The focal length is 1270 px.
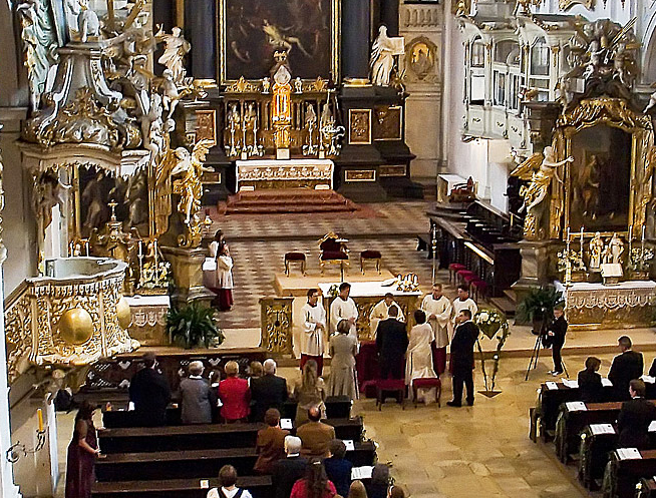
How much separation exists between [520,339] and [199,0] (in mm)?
16898

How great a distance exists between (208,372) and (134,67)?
16.8 ft

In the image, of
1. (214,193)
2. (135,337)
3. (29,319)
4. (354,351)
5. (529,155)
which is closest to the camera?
(29,319)

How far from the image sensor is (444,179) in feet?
103

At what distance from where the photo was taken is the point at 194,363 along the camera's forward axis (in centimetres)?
1445

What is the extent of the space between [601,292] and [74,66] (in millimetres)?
10065

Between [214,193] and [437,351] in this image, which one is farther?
[214,193]

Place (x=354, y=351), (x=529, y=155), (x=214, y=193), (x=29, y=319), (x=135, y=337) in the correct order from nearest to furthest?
(x=29, y=319), (x=354, y=351), (x=135, y=337), (x=529, y=155), (x=214, y=193)

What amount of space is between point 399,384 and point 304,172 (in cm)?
1651

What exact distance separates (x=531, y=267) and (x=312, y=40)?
1496cm

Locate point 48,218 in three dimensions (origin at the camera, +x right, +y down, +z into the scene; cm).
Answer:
(-319, -34, 1471)

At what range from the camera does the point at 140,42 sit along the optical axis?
60.1ft

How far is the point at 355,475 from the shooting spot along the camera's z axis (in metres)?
12.2

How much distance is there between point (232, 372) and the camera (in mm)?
14051

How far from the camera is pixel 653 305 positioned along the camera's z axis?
817 inches

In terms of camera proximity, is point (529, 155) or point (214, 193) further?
point (214, 193)

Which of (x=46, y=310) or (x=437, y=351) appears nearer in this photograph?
(x=46, y=310)

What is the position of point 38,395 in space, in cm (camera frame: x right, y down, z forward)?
(-308, 156, 1367)

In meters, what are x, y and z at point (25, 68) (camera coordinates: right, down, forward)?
(-3.24, -1.94, 13.79)

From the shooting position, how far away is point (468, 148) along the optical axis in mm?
31839

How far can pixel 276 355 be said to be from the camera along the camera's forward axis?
18792mm

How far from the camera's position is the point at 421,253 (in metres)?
26.9

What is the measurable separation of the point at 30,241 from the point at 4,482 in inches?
160
